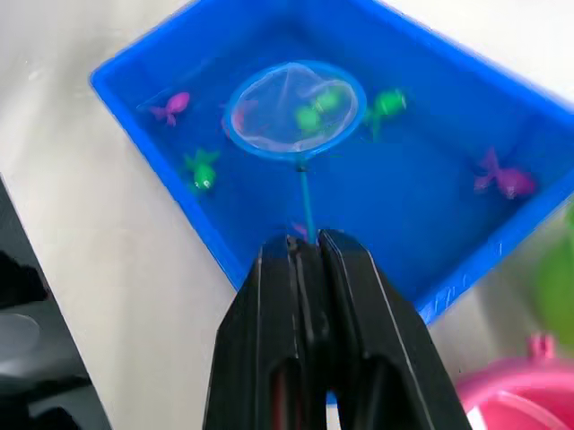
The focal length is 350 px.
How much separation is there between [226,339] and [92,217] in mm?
286

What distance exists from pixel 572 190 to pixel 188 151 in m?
0.253

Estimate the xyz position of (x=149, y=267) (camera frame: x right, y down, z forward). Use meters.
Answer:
(-0.107, 0.043, 0.273)

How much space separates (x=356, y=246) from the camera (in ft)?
0.243

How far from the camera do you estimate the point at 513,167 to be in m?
0.222

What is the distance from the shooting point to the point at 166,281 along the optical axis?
0.266m

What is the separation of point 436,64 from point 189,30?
0.610ft

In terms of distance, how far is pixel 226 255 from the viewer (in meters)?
0.183

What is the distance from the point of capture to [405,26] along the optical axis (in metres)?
0.225

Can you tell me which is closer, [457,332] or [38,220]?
[457,332]

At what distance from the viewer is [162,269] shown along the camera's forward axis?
0.888 ft

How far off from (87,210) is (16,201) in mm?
75

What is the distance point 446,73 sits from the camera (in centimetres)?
22.0

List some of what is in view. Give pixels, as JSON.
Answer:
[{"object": "net", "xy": [295, 107]}]

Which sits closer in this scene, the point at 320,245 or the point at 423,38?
the point at 320,245

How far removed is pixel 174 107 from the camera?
29.0cm

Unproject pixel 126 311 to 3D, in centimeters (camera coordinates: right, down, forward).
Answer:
(-12.1, 7.4, 26.3)

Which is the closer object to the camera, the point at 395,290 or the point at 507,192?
the point at 395,290
